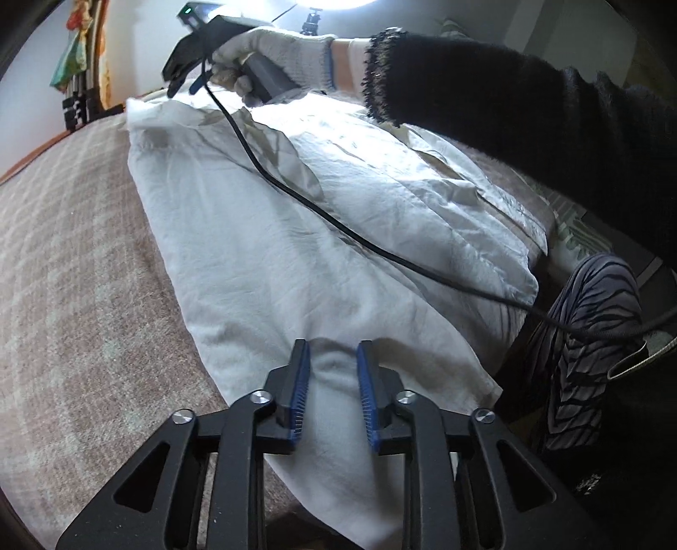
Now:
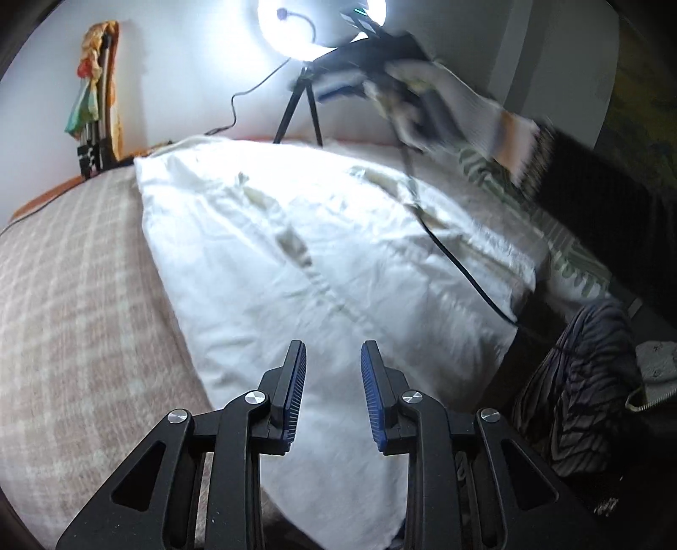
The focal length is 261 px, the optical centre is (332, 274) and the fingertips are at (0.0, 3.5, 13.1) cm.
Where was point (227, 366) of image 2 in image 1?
[226, 316]
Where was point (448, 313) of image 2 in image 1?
[472, 264]
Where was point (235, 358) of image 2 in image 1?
[237, 306]
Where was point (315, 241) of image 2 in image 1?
[327, 177]
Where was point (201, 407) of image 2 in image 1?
[192, 373]
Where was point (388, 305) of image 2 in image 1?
[412, 248]
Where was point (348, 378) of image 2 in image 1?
[376, 331]
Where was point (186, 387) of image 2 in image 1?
[173, 345]
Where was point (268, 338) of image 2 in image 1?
[278, 281]
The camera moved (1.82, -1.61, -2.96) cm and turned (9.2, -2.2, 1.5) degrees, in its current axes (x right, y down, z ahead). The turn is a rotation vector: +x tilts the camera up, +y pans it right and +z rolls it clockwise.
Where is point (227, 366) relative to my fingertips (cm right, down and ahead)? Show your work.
Match in image 1: (226, 316)
Lens distortion: too large to triangulate
Estimated depth ≈ 14.3 cm
Right of the camera ≈ -6.4 cm
Down from the camera ≈ 5.6 cm
From the fingertips = (right, down, depth) − fingertips = (-6.4, 5.6, 14.3) − (0.0, 3.5, 13.1) = (-6.4, 2.1, 1.2) cm
Between the fingers? no
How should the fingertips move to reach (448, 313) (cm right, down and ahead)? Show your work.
Match in image 1: (472, 264)
Lens distortion: too large to triangulate
Estimated depth ≈ 20.5 cm
Right of the camera ≈ 9.9 cm
Down from the camera ≈ 3.4 cm
From the fingertips = (right, down, depth) − fingertips = (9.9, 3.4, 20.5) − (0.0, 3.5, 13.1) = (9.9, -0.1, 7.4) cm
Between the fingers? no
